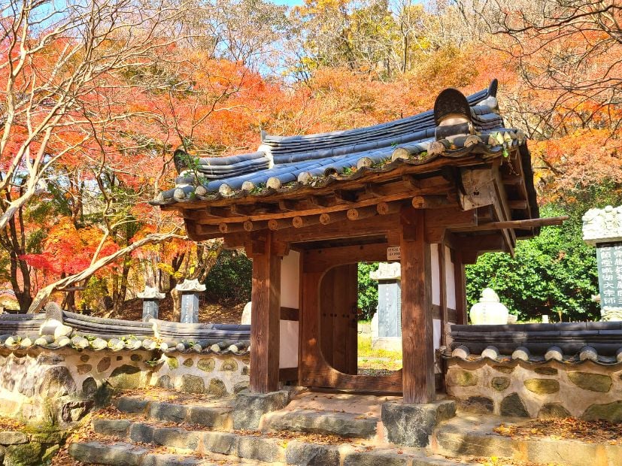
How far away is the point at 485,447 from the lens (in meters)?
4.57

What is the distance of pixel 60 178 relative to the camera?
14975 millimetres

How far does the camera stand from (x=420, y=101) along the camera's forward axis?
18.5m

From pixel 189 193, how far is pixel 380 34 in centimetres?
2116

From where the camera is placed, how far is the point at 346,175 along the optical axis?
4.89 meters

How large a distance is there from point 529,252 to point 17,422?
14839mm

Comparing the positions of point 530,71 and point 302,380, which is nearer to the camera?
point 302,380

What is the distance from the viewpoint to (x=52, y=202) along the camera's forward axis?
52.5 ft

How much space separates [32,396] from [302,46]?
21.2 metres

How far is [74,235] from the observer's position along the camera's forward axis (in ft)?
46.7

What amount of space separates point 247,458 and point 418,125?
461cm

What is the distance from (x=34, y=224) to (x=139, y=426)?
1205cm

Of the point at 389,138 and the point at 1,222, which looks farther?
the point at 1,222

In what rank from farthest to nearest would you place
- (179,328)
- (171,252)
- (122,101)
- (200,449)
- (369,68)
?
(369,68) → (171,252) → (122,101) → (179,328) → (200,449)

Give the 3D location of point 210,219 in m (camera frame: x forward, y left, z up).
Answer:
(6.44, 1.29, 0.17)

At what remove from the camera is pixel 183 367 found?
7.74 metres

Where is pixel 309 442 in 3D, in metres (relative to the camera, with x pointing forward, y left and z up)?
(5.23, 0.02, -2.18)

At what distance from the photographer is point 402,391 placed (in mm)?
6177

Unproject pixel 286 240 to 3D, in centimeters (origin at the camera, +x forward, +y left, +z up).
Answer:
(642, 32, -9)

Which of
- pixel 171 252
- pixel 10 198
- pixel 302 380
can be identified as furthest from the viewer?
pixel 171 252

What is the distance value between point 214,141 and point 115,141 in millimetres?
3170

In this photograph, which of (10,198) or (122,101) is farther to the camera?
(10,198)

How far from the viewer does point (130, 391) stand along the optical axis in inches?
298
